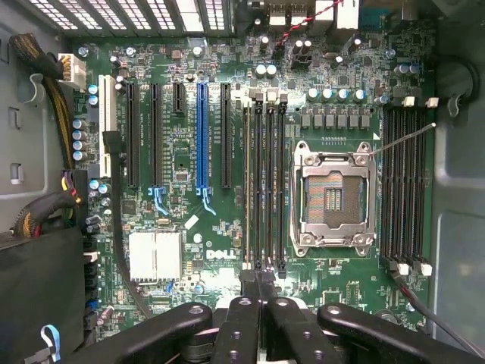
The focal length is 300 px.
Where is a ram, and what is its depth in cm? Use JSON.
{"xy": [247, 189], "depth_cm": 26.6}
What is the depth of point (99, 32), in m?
0.255
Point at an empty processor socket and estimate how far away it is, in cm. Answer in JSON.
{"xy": [333, 199], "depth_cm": 26.6}
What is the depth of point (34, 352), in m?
0.186
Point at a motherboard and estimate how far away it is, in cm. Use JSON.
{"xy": [228, 228], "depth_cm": 26.9}
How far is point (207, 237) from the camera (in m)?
0.270
